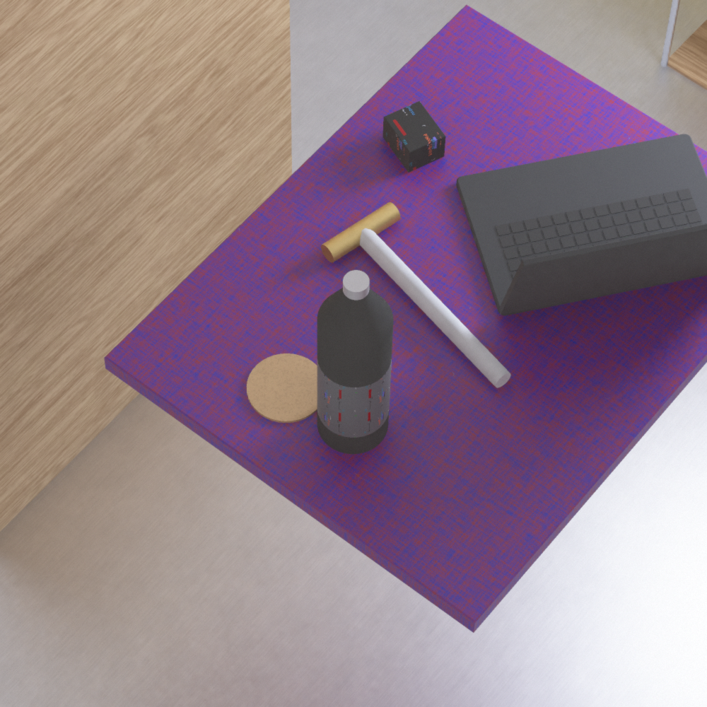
The hammer at (413, 286) lies at roughly 3.0 m from the camera.
The camera is separated from the coaster at (283, 388) by 3.0 m.
The segment joining the bottle at (353, 366) and the hammer at (413, 286) has a length of 0.3 m.
The range from the camera to pixel (335, 423) is 2.9 m.
distance from the box at (413, 136) to pixel (242, 42) is roughly 0.5 m
From the look of it, pixel (45, 152) is 3.3 m from the camera.
Of the bottle at (353, 366) and pixel (318, 703), the one nearer the lens is the bottle at (353, 366).
From the lens, the box at (413, 136) is about 3.1 m away.
